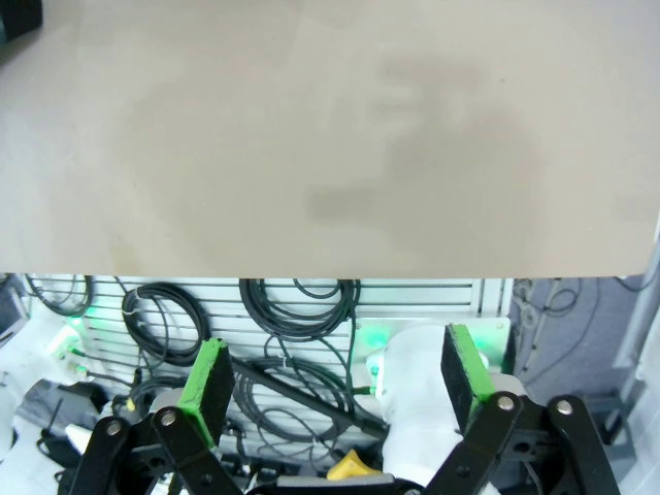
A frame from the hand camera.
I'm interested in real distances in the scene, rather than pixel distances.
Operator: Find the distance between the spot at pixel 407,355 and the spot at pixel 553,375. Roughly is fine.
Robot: My estimate is 139 cm.
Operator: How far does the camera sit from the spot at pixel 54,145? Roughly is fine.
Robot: Maybe 36 cm.
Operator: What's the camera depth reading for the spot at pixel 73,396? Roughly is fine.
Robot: Close to 74 cm.
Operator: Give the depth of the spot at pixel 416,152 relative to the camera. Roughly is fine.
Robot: The depth is 30 cm.
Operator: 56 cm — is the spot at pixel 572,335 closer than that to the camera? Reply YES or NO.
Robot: NO
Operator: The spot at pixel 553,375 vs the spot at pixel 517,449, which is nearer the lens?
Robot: The spot at pixel 517,449 is closest.
